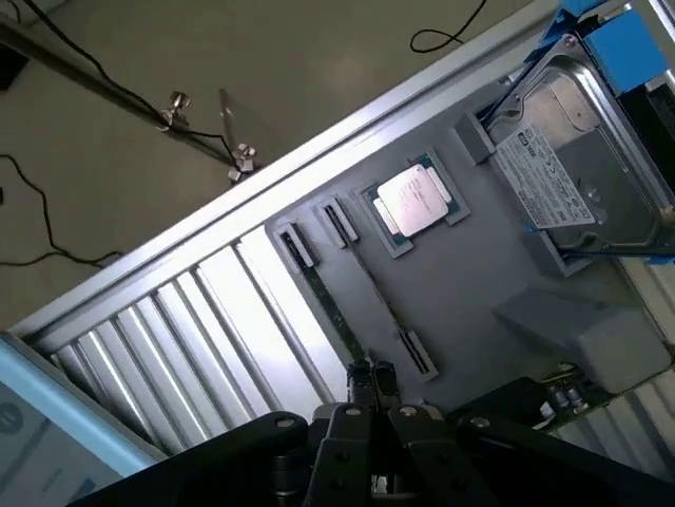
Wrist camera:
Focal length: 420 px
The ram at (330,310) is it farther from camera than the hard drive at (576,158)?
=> Yes.
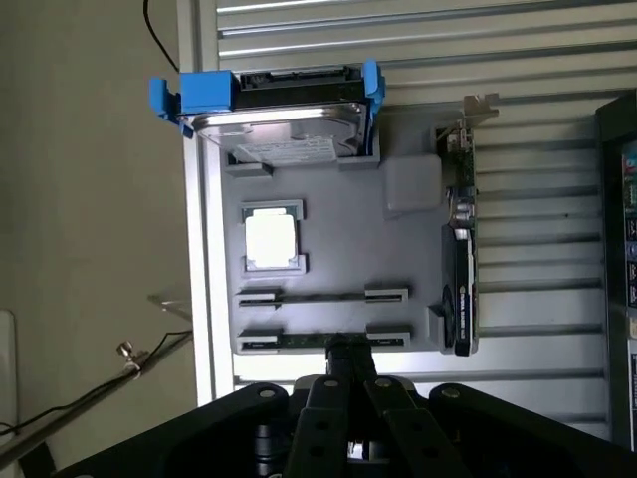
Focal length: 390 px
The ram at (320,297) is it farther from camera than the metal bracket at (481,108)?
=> Yes.
